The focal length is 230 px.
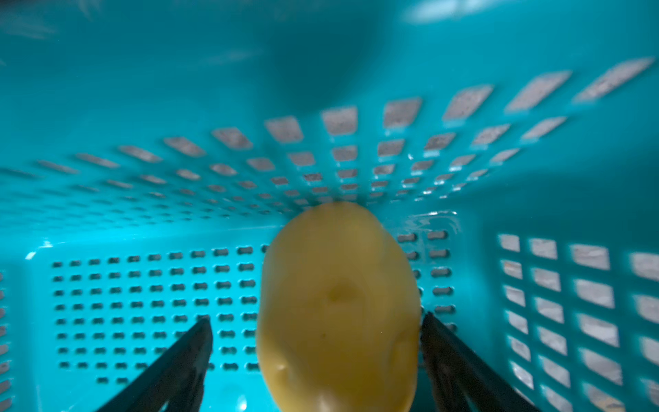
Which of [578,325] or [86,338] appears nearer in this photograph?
[578,325]

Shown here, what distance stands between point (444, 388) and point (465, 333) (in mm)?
46

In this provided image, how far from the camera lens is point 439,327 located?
3.42 inches

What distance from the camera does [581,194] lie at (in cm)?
6.9

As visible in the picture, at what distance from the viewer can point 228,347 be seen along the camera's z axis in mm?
140

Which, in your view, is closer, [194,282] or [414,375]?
[414,375]

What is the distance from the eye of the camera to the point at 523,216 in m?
0.089

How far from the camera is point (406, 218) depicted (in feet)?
0.401

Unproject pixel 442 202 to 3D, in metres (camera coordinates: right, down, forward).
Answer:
(0.063, 0.001, 0.116)

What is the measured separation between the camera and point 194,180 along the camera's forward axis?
0.069 meters

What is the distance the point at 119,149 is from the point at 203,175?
0.020 metres

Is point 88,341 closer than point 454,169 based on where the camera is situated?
No

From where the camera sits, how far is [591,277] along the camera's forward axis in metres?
0.071

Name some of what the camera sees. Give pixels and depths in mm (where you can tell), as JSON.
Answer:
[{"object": "basket", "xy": [142, 303], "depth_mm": 148}, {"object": "yellow potato", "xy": [339, 303]}]

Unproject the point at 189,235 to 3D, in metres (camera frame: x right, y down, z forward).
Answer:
(-0.078, 0.020, 0.141)

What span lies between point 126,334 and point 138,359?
1.7cm

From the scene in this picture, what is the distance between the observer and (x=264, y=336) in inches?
3.13

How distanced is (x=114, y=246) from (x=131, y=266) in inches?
0.66
